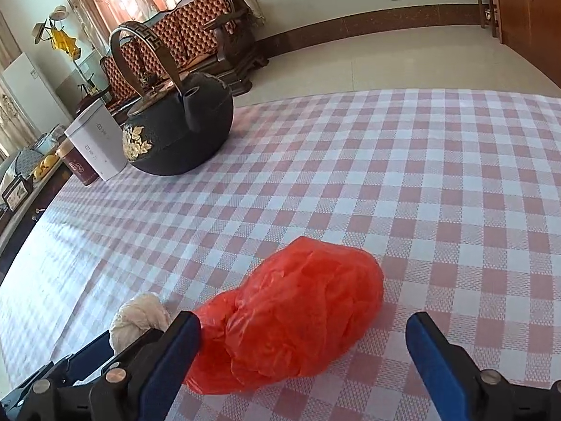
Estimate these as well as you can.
Input: How wide is the red plastic bag, for grasping purposes in cm? Return JSON.
Output: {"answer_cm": 5}
Input: Estimate the camera's range to the red plastic bag. (Unit: cm) Return JSON.
Output: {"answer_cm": 11}
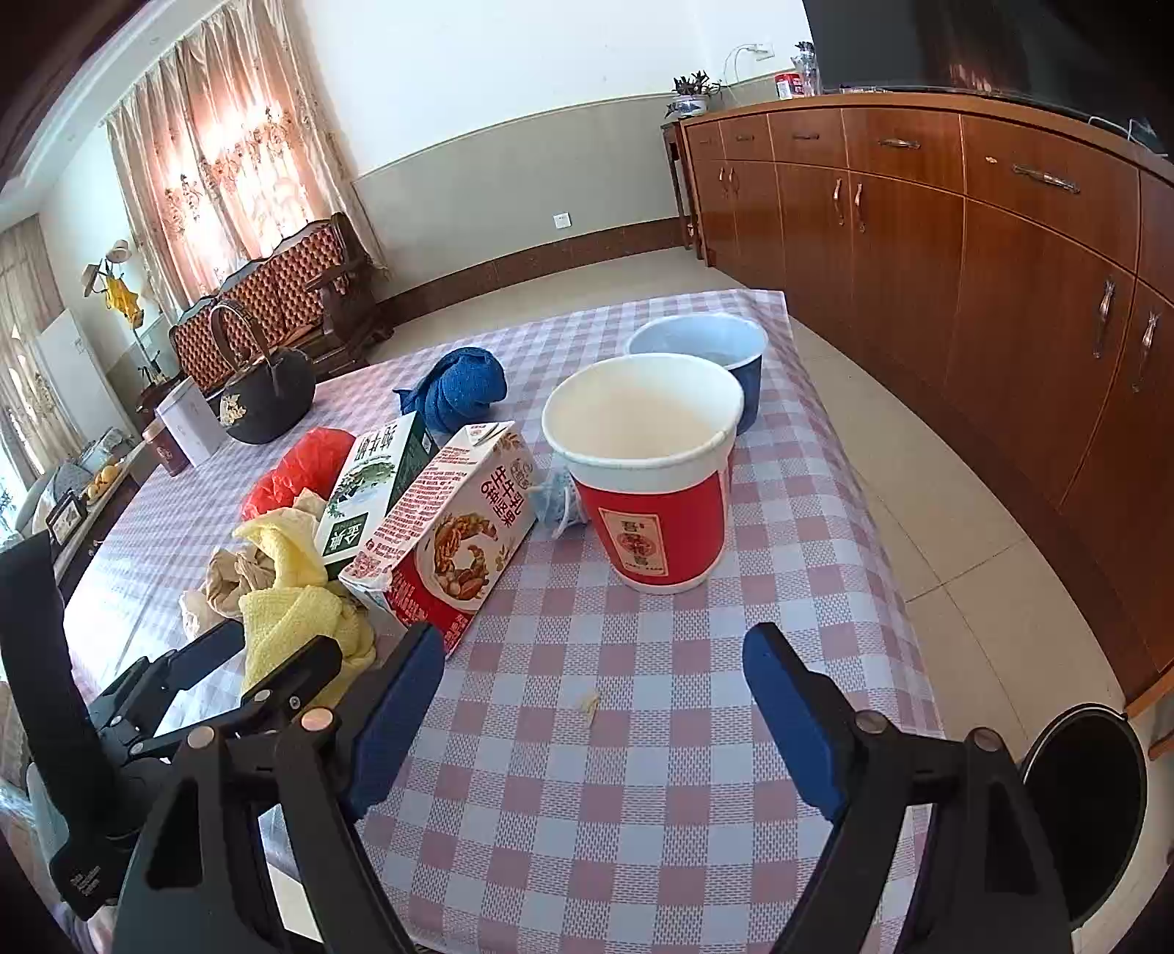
Input: How wide is the red-and-white carton, for grasping purposes in cm? Return JSON.
Output: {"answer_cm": 6}
Input: Estimate the camera's range to the blue cup @ column 723, row 339. (Unit: cm) Return JSON.
Output: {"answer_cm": 27}
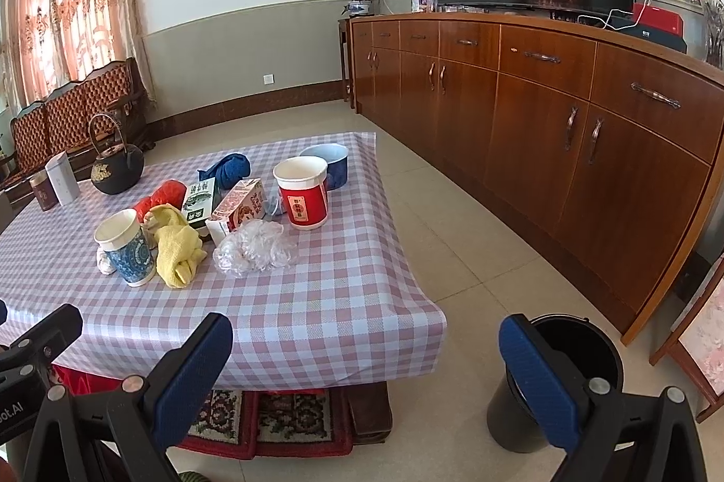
Input: Estimate the camera's range to the red paper cup. (Unit: cm) Return JSON.
Output: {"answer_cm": 40}
